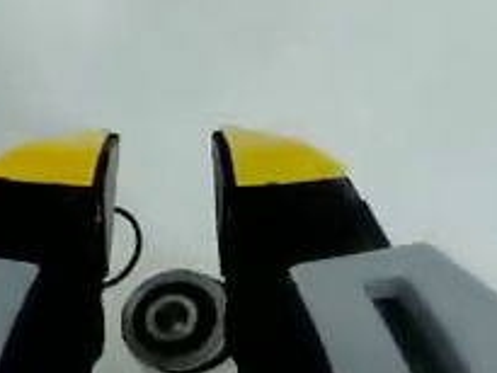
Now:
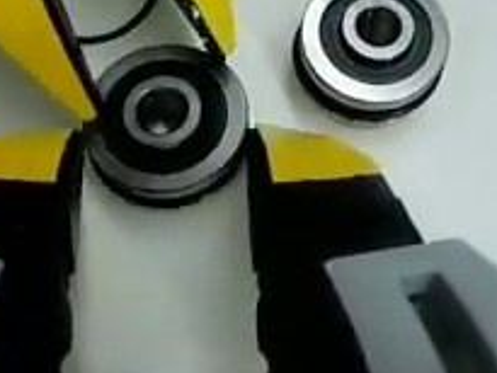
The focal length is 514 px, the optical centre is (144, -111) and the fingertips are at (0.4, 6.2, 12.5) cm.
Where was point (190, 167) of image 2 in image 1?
[199, 347]
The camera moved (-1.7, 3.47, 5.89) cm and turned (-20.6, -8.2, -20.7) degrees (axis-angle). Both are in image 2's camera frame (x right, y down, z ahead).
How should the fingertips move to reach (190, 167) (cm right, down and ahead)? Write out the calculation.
In image 1: (199, 347)
Lens distortion: too large to triangulate
Depth ≈ 10.7 cm
Right of the camera ≈ 1.1 cm
Down from the camera ≈ 6.5 cm
From the fingertips = (right, down, depth) - fingertips = (1.1, 6.5, 10.7) - (0.4, 6.2, 12.5) = (0.7, 0.3, -1.8) cm
Is that point where the fingertips would close? yes
